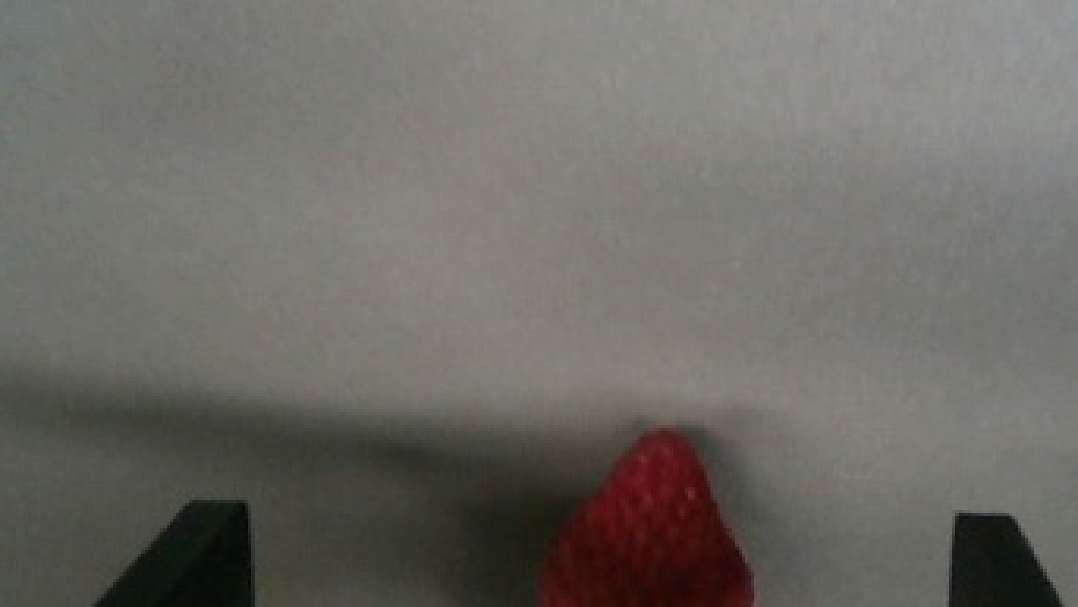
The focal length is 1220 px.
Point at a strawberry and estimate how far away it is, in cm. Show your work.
Position in the image: (645, 583)
Edge pixels: (542, 577), (749, 577)
Size in the image = 749 - 542 = 207 px
Physical size ≈ 3.0 cm
Distance from the camera = focal length × physical size / size in the image = 1220 × 3.0 / 207 = 17.7 cm
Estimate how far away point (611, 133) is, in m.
0.179
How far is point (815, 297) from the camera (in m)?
0.186
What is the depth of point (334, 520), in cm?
17.9
